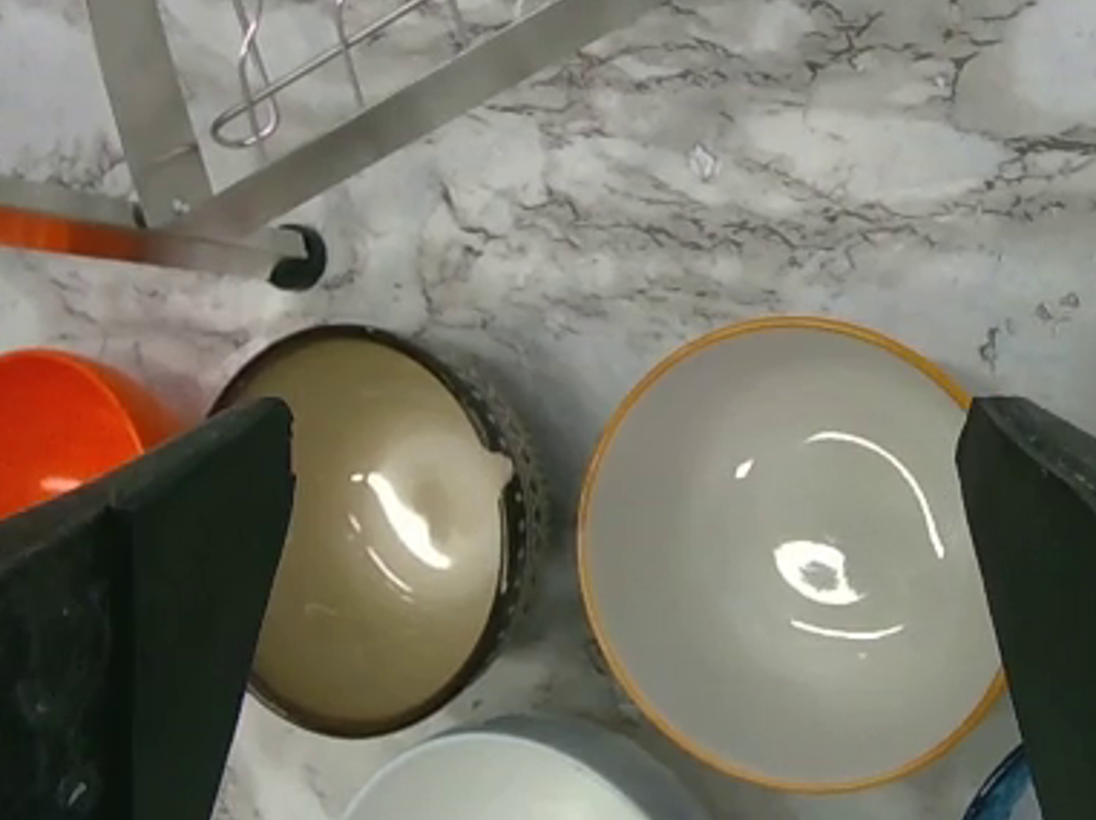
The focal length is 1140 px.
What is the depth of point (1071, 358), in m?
0.297
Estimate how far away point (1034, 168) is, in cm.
30.4
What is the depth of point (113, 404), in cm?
35.0
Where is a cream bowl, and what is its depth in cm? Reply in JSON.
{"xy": [783, 594], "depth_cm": 31.7}
